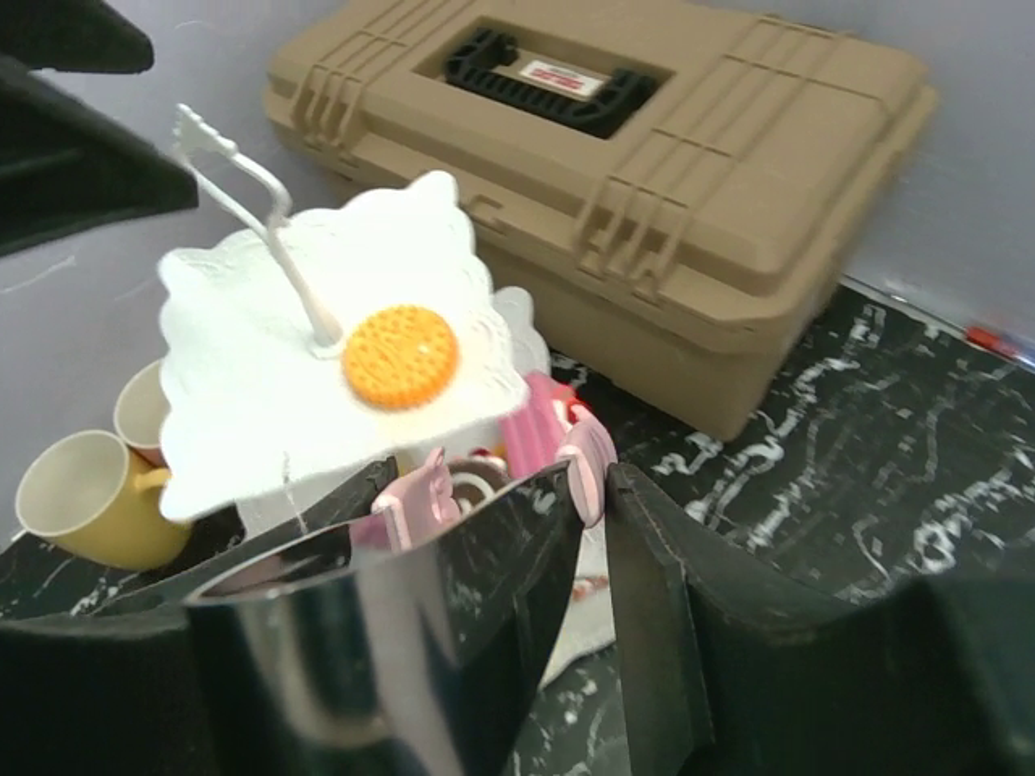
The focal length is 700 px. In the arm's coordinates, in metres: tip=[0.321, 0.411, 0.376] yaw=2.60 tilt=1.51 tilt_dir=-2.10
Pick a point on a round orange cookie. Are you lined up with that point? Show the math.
Round orange cookie: pixel (403, 343)
Spot straight below the gripper: (612, 757)
Error right in the picture ≈ -0.060 m
Error up in the picture ≈ 0.115 m
Picture right, in the arm's axes = (cos(yaw), sin(yaw)) = (cos(2.60), sin(2.60)) = (-0.857, 0.516)
Picture up, in the arm's axes = (-sin(yaw), cos(yaw)) = (-0.516, -0.857)
Move = error right * picture right + error up * picture up = -0.060 * (-0.857, 0.516) + 0.115 * (-0.516, -0.857) = (-0.008, -0.130) m
Goal = tip + move = (0.321, 0.411) + (-0.008, -0.130) = (0.313, 0.281) m
Length of the move = sqrt((-0.008)^2 + (-0.130)^2) = 0.130 m
Lined up (within 0.02 m)? 0.130 >= 0.02, so no
